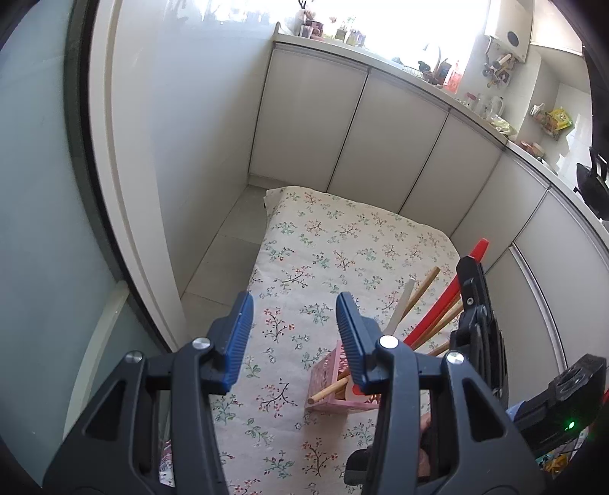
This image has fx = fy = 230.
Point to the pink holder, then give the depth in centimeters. [327, 374], 23.0 centimetres
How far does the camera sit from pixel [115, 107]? ~10.0 centimetres.
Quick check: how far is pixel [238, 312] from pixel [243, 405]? ~22.9 centimetres.
